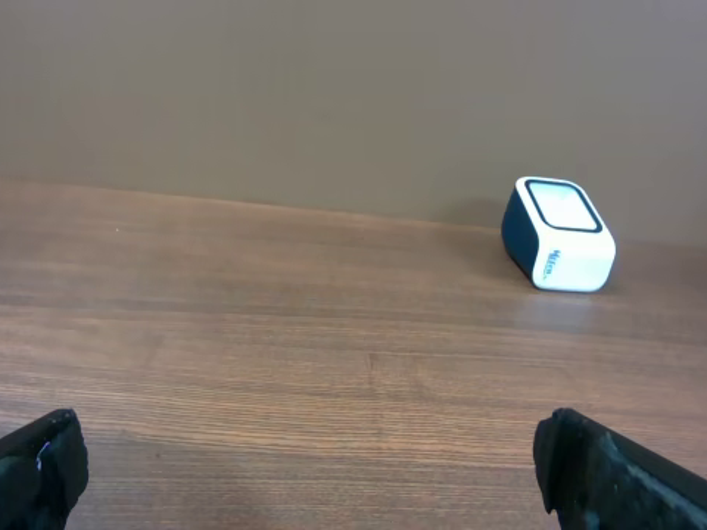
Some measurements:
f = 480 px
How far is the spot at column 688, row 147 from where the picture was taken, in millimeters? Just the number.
636
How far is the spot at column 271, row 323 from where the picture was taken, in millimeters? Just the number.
404
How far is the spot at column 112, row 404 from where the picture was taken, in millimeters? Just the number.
300
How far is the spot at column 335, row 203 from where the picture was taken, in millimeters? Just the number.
624
